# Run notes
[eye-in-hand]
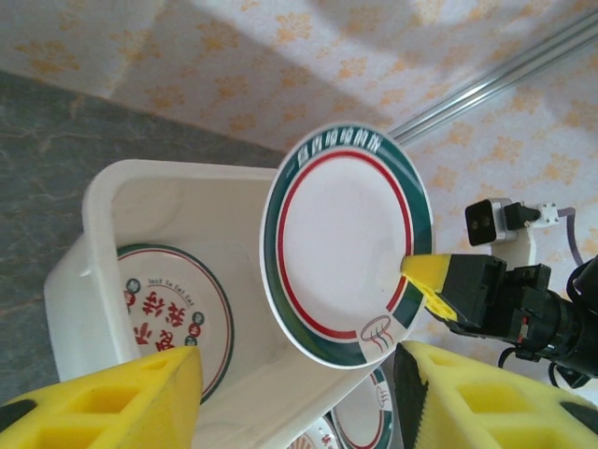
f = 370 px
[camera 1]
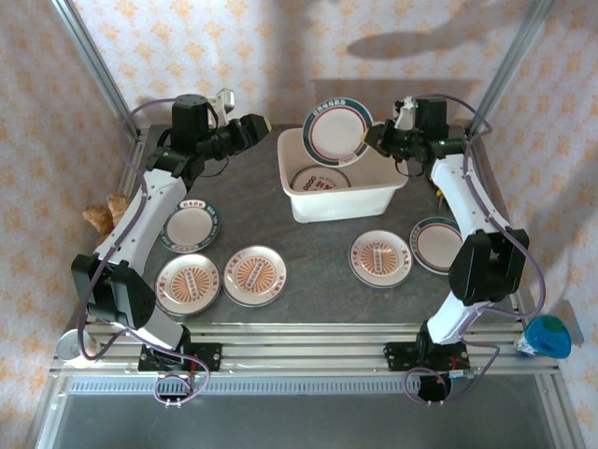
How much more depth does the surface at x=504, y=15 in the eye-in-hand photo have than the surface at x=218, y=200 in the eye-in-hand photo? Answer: 175 millimeters
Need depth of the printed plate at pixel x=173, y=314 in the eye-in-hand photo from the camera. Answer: 411 millimeters
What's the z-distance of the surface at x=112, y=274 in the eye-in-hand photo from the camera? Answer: 220 millimeters
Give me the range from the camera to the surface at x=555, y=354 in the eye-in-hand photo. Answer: 308 millimeters
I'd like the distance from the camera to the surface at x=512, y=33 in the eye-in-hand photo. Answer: 594 millimeters
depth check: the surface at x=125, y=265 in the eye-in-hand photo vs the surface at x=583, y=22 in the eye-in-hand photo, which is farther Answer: The surface at x=583, y=22 in the eye-in-hand photo
